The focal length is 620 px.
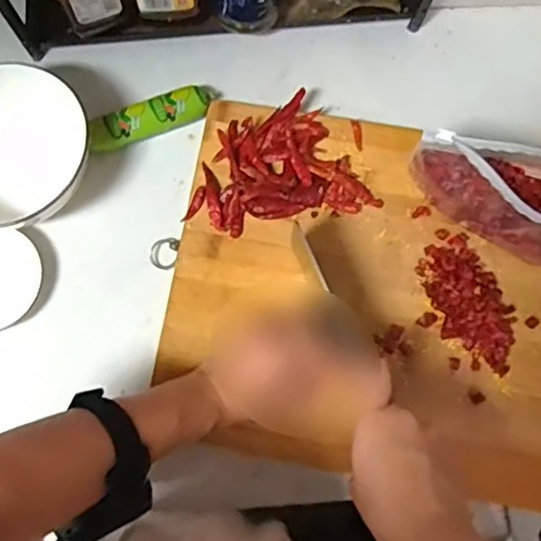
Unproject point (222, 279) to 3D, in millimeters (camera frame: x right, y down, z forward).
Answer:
(-43, 7, 552)

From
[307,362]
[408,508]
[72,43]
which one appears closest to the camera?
[408,508]

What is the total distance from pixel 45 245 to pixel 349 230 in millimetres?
282

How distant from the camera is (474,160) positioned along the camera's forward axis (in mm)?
482

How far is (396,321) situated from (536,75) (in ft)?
0.997

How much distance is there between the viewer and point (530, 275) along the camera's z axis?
564 mm

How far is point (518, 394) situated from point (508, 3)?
1.241ft

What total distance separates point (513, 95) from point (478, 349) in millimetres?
278

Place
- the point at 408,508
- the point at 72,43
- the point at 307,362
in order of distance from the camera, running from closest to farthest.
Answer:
the point at 408,508
the point at 307,362
the point at 72,43

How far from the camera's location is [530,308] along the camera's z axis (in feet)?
1.840

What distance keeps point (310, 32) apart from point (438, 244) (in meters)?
0.244

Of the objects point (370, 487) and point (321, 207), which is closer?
point (370, 487)

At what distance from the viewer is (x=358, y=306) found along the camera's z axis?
555 millimetres

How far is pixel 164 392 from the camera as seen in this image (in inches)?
18.39

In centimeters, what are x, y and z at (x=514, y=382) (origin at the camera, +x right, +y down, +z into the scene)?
(20.1, 9.0, 54.7)

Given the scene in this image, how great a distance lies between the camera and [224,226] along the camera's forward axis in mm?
554

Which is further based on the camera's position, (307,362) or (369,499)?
(307,362)

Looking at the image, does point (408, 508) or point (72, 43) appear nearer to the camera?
point (408, 508)

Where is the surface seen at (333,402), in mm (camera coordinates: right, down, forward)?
(49, 104, 522)

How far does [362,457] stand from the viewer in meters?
0.428

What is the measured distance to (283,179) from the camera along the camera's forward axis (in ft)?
1.827

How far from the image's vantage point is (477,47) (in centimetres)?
63.2

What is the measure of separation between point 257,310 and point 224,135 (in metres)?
0.163
